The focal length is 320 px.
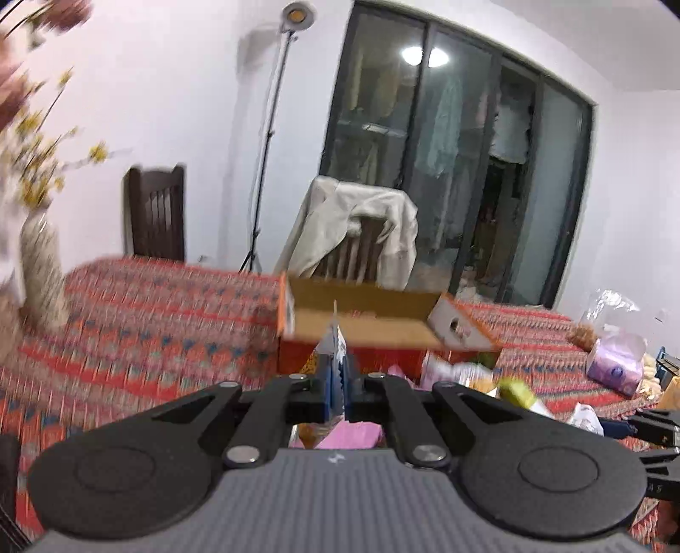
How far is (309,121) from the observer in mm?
1782

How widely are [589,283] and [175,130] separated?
319.2 cm

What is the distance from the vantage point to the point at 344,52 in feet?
5.493

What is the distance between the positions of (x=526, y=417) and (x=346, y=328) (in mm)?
492

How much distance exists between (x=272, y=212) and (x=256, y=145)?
0.438 meters

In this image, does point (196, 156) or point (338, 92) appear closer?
point (196, 156)

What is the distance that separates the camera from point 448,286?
2413 millimetres

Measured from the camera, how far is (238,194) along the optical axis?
72.90 inches

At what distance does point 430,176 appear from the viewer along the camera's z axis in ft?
7.715

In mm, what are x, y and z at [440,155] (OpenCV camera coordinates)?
(813, -1019, 2294)

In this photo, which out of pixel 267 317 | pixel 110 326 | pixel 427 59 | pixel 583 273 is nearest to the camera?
pixel 110 326

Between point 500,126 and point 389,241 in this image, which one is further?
point 500,126

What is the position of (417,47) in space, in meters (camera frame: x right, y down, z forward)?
(0.567, -1.689, 1.761)

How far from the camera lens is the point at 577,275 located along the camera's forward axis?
230.0 cm

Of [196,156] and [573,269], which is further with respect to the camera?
[573,269]

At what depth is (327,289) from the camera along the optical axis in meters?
0.590

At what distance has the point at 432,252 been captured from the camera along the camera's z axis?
2.572m

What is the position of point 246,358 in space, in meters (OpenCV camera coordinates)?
(-0.126, 0.103, 0.419)

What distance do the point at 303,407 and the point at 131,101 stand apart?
90.7 cm

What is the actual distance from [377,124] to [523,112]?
1.784 metres

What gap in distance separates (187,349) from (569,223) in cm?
299.4

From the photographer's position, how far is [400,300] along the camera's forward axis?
24.34 inches

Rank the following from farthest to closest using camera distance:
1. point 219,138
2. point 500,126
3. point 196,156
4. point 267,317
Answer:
1. point 500,126
2. point 219,138
3. point 196,156
4. point 267,317
